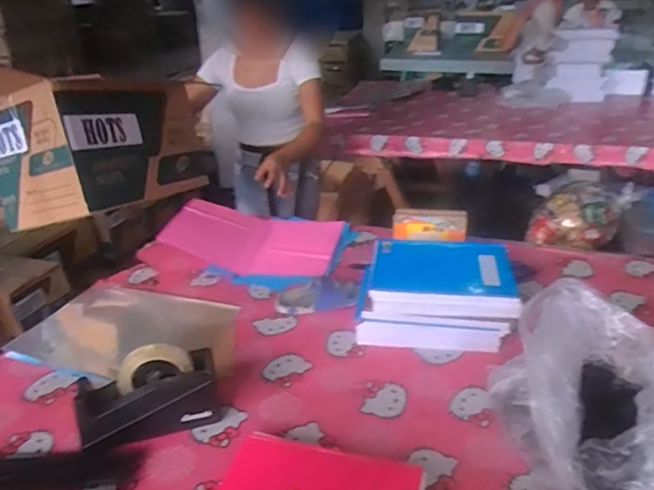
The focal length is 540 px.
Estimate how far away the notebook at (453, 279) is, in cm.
101.2
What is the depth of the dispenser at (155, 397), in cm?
79.8
